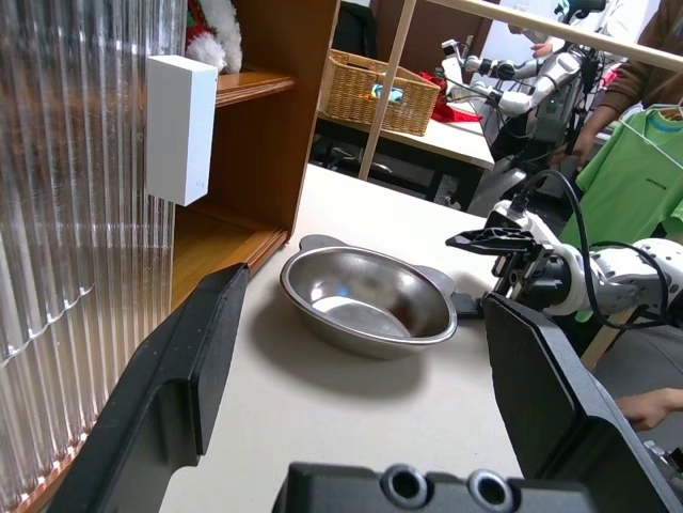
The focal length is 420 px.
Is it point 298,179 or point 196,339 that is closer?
point 196,339

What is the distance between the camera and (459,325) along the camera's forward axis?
0.40 metres

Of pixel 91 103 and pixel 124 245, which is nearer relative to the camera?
pixel 91 103

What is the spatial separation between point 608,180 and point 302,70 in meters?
1.02

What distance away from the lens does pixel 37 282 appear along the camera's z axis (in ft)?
0.45

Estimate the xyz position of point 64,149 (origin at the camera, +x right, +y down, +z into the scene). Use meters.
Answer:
(-0.086, -0.034, 0.131)

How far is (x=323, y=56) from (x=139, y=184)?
8.96 inches

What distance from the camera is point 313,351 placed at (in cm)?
32.6

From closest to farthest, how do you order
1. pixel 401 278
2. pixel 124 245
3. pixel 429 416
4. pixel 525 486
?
pixel 525 486 → pixel 124 245 → pixel 429 416 → pixel 401 278

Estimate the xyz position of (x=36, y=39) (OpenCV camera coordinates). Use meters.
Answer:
(-0.080, -0.058, 0.110)

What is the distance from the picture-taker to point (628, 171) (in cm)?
100.2

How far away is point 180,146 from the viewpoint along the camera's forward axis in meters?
0.16

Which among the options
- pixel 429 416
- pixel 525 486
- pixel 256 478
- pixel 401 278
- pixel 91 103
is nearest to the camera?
pixel 525 486

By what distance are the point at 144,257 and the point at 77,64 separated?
0.09 meters

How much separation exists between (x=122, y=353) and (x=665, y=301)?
0.45 m

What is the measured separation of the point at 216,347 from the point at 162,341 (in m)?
0.01

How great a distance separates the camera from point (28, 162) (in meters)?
0.12

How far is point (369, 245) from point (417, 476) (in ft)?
1.47

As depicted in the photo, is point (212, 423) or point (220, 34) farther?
point (220, 34)

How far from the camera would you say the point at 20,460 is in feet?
0.53

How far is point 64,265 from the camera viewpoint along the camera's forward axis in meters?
0.15

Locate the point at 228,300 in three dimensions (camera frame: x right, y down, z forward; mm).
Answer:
(-24, 9, 91)

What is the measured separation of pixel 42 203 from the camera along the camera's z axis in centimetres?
13.0
